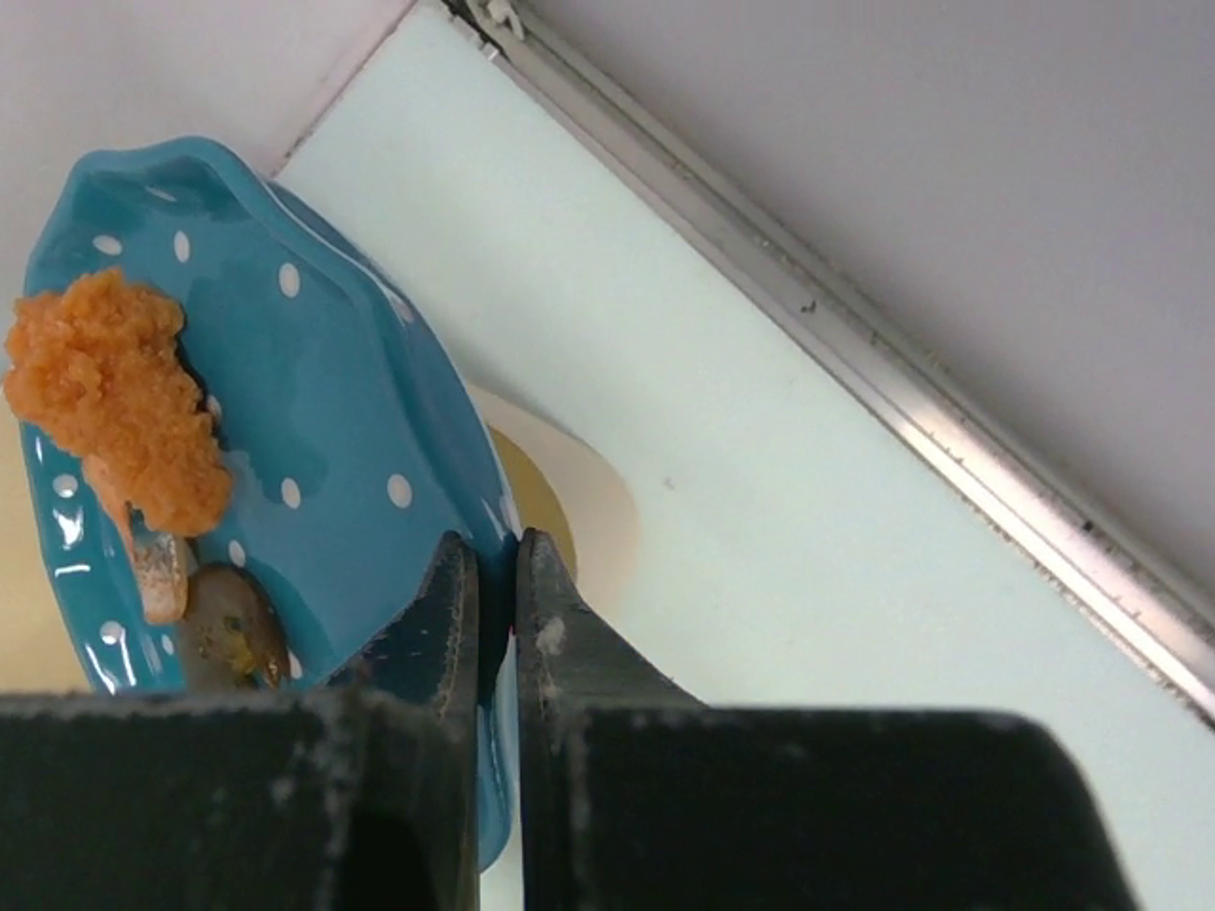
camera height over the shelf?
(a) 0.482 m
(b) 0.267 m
(a) 0.482 m
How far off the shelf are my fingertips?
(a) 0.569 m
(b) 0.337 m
(b) 0.337 m
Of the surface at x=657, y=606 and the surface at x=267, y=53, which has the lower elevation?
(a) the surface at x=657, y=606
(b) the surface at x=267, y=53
(a) the surface at x=657, y=606
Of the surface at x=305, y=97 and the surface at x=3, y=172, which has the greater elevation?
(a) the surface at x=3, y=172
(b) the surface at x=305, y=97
(a) the surface at x=3, y=172
